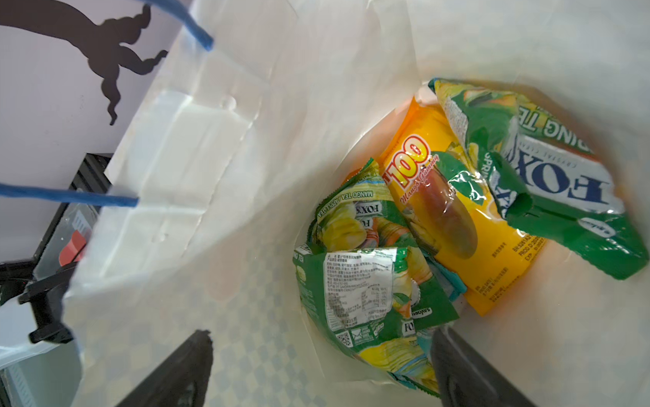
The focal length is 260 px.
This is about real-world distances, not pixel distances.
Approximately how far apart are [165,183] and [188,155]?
0.017 m

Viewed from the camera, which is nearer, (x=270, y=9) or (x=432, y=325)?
(x=270, y=9)

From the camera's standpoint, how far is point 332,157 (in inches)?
10.50

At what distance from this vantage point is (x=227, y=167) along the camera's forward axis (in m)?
0.153

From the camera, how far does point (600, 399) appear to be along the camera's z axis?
140 mm

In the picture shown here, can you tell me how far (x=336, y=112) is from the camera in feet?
0.721

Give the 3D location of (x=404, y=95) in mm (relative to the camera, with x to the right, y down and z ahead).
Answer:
(80, -103, 260)

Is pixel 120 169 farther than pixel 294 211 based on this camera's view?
No

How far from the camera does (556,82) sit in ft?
0.501

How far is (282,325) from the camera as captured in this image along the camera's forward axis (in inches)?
10.14

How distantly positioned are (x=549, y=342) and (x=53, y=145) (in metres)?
0.776

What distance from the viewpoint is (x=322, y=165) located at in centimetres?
26.3

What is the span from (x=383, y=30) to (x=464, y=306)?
10.21 inches

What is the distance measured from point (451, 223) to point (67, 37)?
2.073 feet

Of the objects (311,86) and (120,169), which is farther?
(311,86)

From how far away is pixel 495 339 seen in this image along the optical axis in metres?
0.232

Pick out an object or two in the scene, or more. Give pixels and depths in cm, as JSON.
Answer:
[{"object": "yellow gummy packet", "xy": [441, 215], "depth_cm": 25.7}, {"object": "labelled green packet", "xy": [361, 290], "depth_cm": 21.2}]

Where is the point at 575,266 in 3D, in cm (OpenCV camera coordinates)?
(18.8, 4.4, 19.6)
